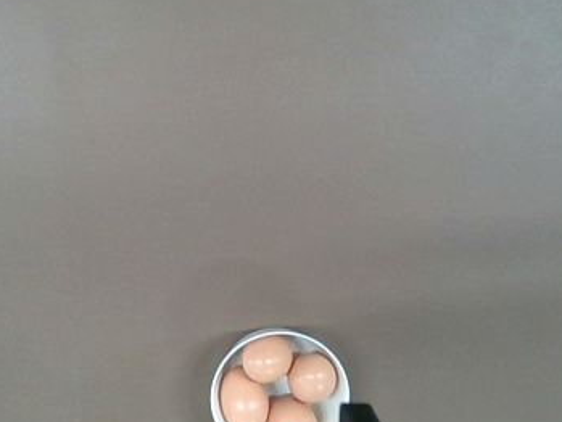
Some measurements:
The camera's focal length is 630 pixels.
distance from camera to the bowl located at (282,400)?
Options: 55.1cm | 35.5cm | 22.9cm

55.1cm

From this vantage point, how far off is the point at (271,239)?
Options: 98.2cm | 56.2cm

56.2cm

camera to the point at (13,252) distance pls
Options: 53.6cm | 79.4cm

53.6cm

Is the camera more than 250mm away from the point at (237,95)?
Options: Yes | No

Yes

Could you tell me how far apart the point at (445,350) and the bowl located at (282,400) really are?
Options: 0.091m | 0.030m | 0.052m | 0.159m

0.159m

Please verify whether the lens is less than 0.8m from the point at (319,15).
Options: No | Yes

Yes

